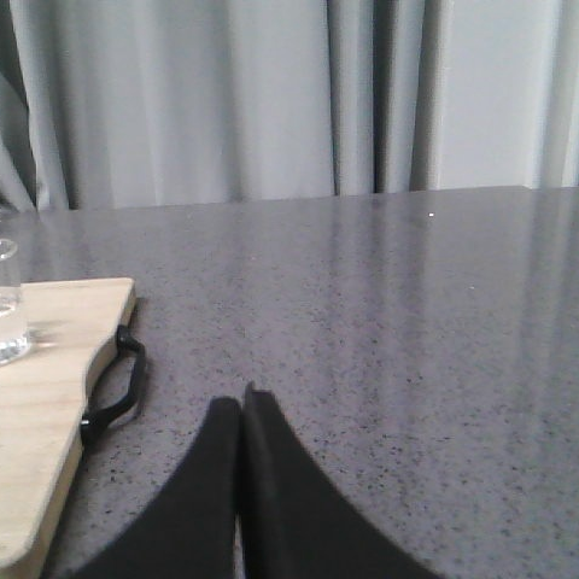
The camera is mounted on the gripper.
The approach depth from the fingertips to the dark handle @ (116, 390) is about 19.3 cm.
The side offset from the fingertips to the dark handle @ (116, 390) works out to 7.2 cm left.
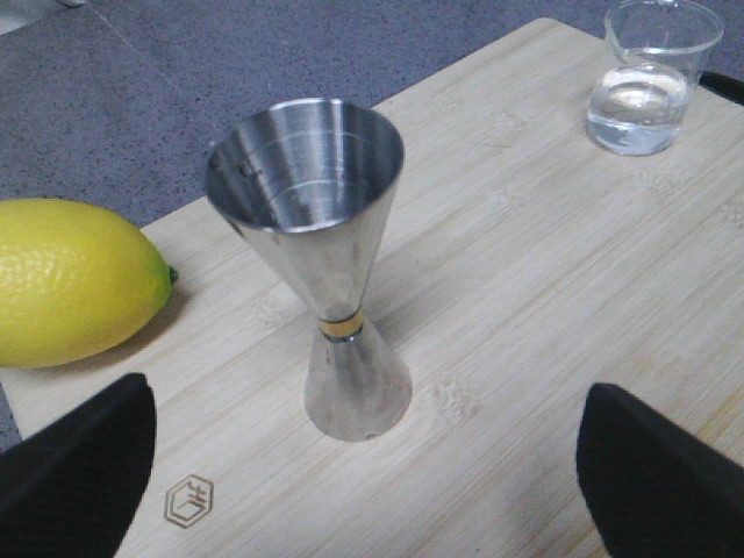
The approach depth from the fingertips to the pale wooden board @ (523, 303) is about 11.9 cm.
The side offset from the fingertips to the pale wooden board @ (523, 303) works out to 6.5 cm right.
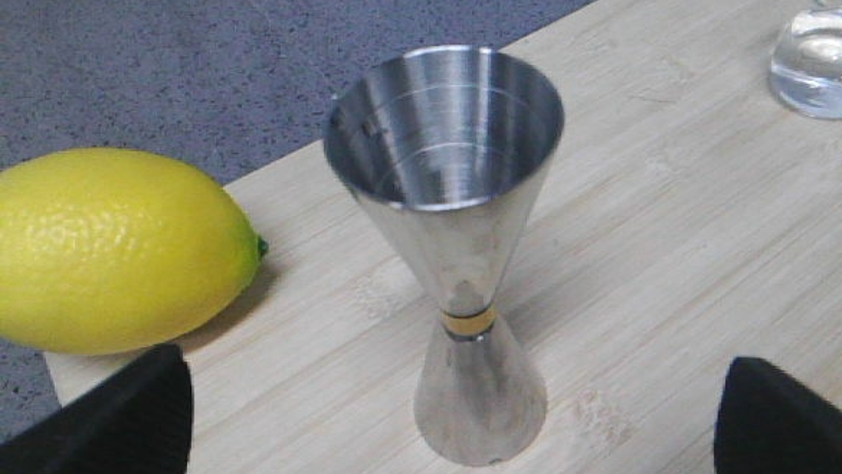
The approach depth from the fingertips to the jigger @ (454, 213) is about 1.8 cm.
